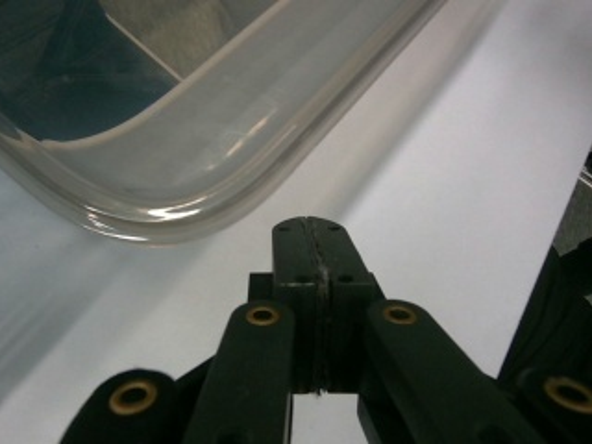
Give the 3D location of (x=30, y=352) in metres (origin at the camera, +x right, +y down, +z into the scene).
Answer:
(-0.101, 0.050, 0.146)

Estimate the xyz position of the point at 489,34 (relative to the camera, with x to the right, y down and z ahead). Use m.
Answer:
(0.124, -0.121, 0.263)

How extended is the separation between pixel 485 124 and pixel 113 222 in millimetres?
210

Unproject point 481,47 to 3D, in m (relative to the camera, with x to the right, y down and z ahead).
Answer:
(0.117, -0.110, 0.258)

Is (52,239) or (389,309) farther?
(52,239)

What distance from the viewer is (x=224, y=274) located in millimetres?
175

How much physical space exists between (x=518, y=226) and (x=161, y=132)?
0.633 feet

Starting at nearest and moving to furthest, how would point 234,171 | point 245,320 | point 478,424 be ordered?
point 478,424
point 245,320
point 234,171

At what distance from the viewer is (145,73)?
0.665 feet

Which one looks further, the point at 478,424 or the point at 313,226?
the point at 313,226

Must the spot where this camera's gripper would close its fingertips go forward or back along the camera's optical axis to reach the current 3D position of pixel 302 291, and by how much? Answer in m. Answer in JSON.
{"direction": "back", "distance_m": 0.034}

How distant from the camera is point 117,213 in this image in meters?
0.169

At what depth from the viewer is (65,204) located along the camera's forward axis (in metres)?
0.165

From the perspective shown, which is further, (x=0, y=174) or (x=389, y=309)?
(x=0, y=174)

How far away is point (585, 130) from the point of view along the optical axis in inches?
10.28

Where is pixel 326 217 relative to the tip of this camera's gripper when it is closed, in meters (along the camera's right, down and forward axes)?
(0.011, -0.010, 0.081)

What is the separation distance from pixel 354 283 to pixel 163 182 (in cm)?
12.8

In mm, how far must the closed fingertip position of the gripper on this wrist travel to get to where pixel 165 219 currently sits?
87

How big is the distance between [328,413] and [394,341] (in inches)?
4.77

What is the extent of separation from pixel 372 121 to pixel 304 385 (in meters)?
0.166

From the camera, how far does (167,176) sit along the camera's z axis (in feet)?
0.595

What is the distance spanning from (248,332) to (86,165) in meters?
0.142

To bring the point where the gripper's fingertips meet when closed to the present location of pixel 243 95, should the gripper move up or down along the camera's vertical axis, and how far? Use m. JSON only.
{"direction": "up", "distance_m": 0.072}

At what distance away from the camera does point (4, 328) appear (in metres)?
0.146

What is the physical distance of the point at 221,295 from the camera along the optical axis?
172 mm

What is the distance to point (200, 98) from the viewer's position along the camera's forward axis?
195 millimetres

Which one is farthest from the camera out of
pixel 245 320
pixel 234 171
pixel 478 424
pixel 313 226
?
pixel 234 171
